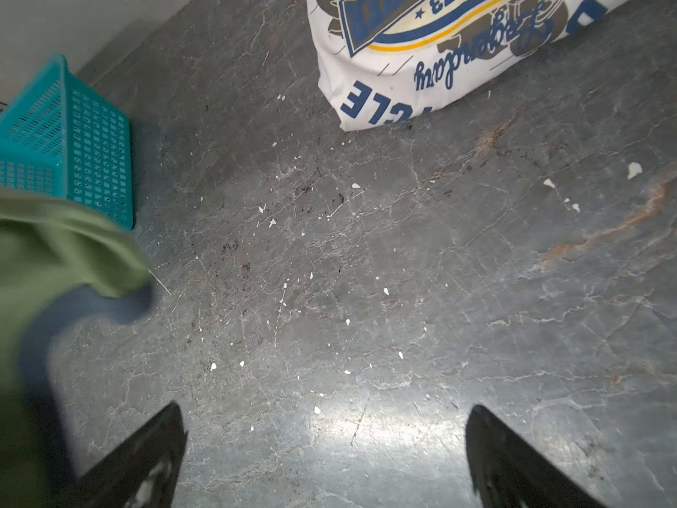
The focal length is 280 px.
Prompt: From the camera, how far is the cloth at (408, 55)?
Response: 24.5 cm

Prompt: In the camera on the hand, the cloth at (408, 55) is how much up or down from the gripper center line?
Response: 12.1 cm up

Prompt: am i left of the cloth at (408, 55)
Reply YES or NO.
Response: YES

